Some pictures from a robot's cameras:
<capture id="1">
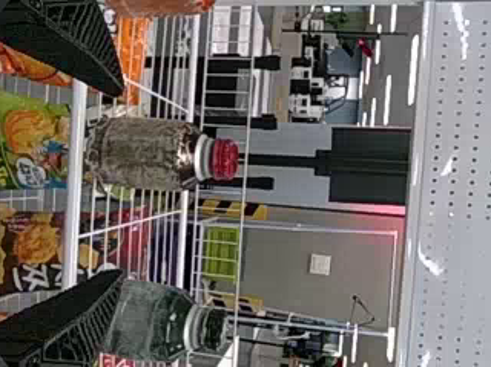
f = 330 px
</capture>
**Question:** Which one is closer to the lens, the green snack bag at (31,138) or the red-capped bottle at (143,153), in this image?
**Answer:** the red-capped bottle

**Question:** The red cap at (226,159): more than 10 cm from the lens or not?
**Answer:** yes

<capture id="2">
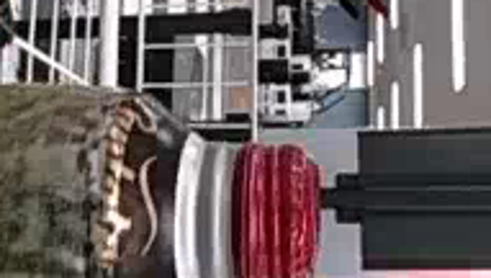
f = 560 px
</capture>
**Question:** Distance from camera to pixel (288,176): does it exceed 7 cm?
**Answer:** yes

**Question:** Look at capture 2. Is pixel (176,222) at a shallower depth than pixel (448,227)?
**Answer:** yes

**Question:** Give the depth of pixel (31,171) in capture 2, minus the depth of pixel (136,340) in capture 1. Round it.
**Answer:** -19 cm

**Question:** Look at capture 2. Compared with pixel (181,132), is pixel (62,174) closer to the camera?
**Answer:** yes

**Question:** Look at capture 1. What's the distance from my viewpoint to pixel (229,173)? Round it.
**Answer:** 30 cm

